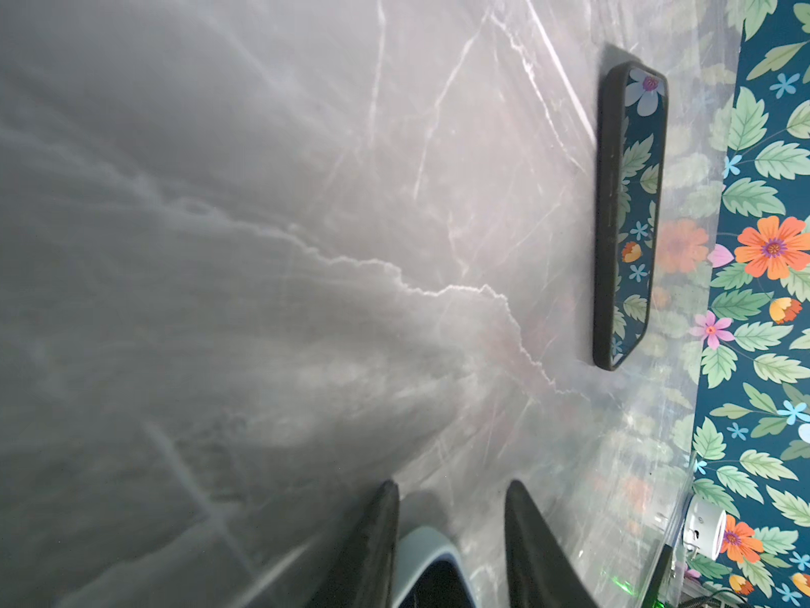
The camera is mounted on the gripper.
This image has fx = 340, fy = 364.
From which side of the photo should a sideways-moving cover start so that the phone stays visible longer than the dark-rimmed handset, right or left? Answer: right
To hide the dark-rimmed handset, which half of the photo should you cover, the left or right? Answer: right
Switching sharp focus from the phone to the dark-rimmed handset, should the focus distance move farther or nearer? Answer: farther
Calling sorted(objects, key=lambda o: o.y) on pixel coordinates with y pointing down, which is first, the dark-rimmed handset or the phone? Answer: the dark-rimmed handset
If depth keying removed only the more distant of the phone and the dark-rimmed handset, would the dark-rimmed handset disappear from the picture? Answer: yes
